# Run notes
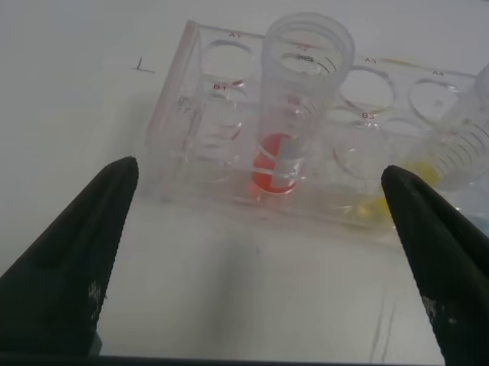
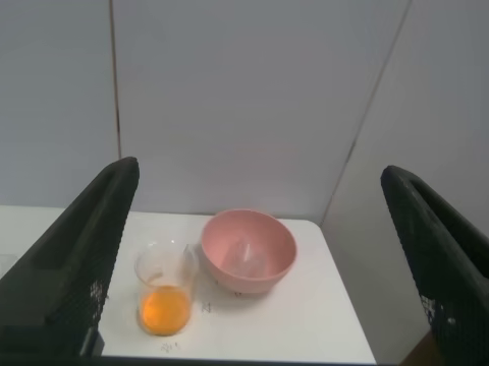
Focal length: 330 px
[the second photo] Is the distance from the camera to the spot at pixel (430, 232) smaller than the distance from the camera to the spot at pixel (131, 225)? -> Yes.
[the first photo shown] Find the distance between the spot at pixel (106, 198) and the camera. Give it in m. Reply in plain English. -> The z-distance from the camera to the spot at pixel (106, 198) is 0.093 m.
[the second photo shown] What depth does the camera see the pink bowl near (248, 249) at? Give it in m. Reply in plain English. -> The range from the camera to the pink bowl near (248, 249) is 0.570 m.
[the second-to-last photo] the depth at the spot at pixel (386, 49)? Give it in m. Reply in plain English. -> The range from the camera to the spot at pixel (386, 49) is 0.280 m.
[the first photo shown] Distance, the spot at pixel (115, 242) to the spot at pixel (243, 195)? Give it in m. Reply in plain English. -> Measured in 3D, the distance from the spot at pixel (115, 242) to the spot at pixel (243, 195) is 0.120 m.
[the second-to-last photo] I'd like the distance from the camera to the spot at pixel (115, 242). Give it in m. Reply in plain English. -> The distance between the lens and the spot at pixel (115, 242) is 0.098 m.
